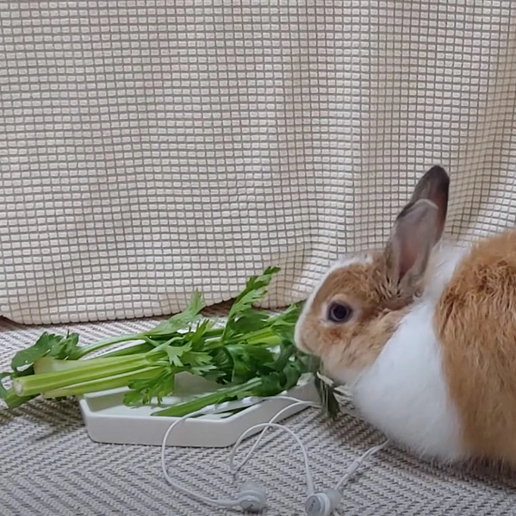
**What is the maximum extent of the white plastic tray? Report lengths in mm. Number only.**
134

